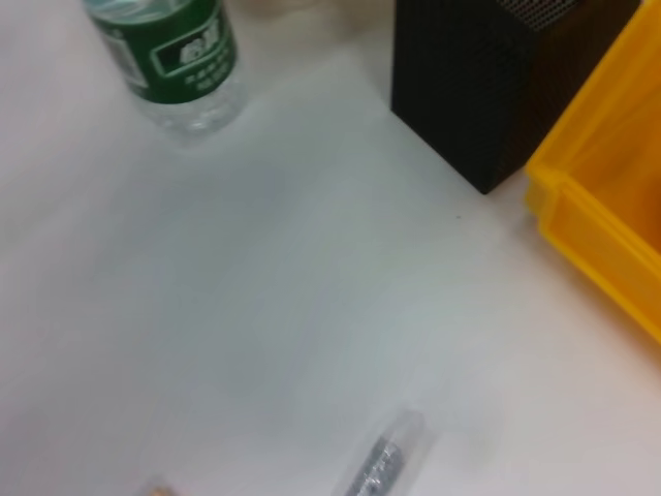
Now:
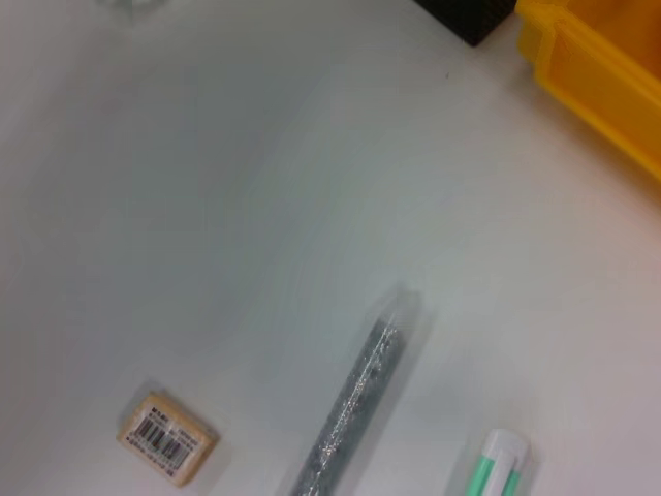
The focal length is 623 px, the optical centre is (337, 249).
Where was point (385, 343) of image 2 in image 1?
[386, 461]
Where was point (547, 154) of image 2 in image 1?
[547, 296]
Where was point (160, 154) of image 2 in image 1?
[193, 260]
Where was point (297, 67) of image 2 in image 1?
[326, 196]
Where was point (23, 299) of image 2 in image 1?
[45, 383]
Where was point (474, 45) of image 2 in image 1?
[485, 193]
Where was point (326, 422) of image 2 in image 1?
out of view
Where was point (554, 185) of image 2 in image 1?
[552, 325]
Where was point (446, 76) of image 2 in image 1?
[458, 217]
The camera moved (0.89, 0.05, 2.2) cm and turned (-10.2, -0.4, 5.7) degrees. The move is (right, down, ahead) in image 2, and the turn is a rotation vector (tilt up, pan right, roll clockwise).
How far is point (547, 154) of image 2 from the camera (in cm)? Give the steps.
Same point in image 1: (547, 296)
Lens distortion: small
With the camera's turn undone = (547, 296) rotated by (10.2, 0.4, -5.7) degrees = (551, 163)
Disparity in y = 163 - 154 = 9 px, too small to triangulate
Depth ≈ 26.0 cm
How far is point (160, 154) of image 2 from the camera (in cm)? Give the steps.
Same point in image 1: (193, 260)
Lens distortion: small
With the camera's turn undone = (193, 260) rotated by (10.2, 0.4, -5.7) degrees = (192, 163)
Disparity in x = 192 - 160 = 32 px
Pixels from centre = 192 - 337 = -145 px
Depth = (focal length × move right - pixels from centre × move ahead) / disparity = (623 × 0.89 - (-145) × 2.2) / 32 = (554.47 - (-319)) / 32 = 873.47 / 32 = 27.3 cm
